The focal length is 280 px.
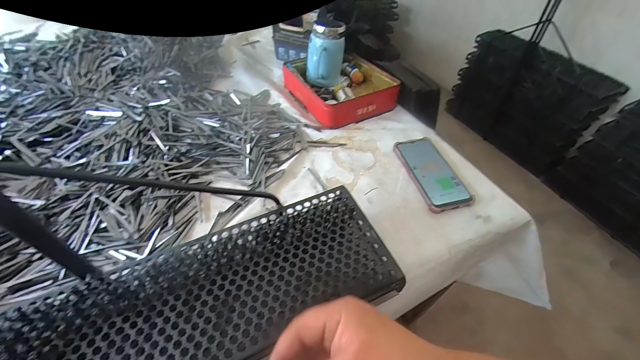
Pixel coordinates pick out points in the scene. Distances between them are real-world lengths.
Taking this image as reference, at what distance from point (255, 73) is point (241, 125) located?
0.268m

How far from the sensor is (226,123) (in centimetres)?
55.8

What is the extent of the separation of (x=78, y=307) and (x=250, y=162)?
0.973 ft

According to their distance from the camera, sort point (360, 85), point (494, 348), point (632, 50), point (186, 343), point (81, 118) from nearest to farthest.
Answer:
1. point (186, 343)
2. point (81, 118)
3. point (360, 85)
4. point (494, 348)
5. point (632, 50)

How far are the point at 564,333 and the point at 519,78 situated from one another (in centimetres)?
98.5

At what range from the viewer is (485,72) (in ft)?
4.326

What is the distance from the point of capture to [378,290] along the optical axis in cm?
29.8

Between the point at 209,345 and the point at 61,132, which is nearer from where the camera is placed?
the point at 209,345

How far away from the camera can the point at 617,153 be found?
3.219 feet

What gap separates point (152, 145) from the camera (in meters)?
0.506

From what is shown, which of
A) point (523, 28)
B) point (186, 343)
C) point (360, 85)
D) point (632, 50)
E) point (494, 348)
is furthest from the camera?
point (523, 28)

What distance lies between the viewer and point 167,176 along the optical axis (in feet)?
1.518

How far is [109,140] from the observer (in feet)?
1.667

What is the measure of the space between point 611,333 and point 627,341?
0.037m

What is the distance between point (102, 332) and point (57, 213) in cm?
25.0

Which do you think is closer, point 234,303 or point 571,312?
point 234,303

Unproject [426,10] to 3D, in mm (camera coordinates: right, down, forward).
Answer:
(617, -986, 1614)

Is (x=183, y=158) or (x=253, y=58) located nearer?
(x=183, y=158)

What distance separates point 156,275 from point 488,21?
1582mm

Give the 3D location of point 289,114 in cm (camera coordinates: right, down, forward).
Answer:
(-6.7, -14.2, 60.3)

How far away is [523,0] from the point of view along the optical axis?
1059 mm

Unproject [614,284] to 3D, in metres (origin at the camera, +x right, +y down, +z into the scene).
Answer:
(0.988, 0.350, 0.933)

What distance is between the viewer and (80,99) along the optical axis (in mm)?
642
